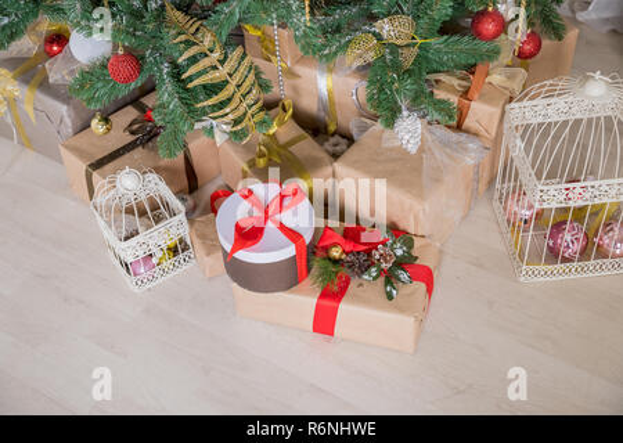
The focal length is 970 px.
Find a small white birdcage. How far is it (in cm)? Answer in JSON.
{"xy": [143, 227], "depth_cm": 183.4}
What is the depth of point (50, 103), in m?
1.99
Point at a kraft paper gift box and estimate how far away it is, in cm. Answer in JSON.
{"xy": [352, 309], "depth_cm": 170.0}
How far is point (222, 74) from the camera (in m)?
1.61
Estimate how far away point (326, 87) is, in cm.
198.9
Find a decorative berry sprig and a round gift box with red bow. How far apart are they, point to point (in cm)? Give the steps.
Decorative berry sprig: pixel (366, 263), depth ≈ 172.5 cm
Round gift box with red bow: pixel (266, 236), depth ≈ 168.9 cm
Offset across the image ≈ 18.2 cm
Depth offset = 172.5 − 168.9 = 3.6 cm
Total distance = √(offset across the image² + depth offset²) = √(18.2² + 3.6²) = 18.6 cm
